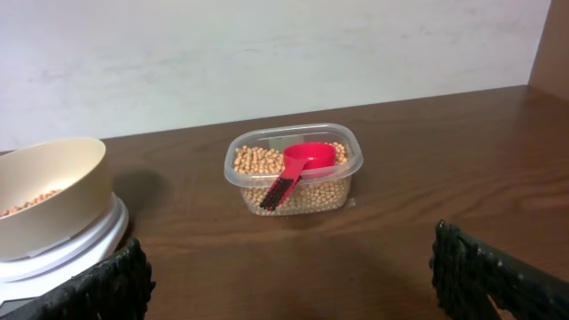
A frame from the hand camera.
Query: gap between jaw tips and the shiny red plastic scoop @ x=308, y=159? Tell me briefly.
Result: 251 millimetres away.
Query: How far must the arm move sideways so the gripper is aligned with the bowl @ x=58, y=164? Answer in a sentence.
Result: That's 296 millimetres left.
Query: What's the depth of the bowl @ x=58, y=164 in this frame? Tell me briefly.
Result: Around 376 millimetres.
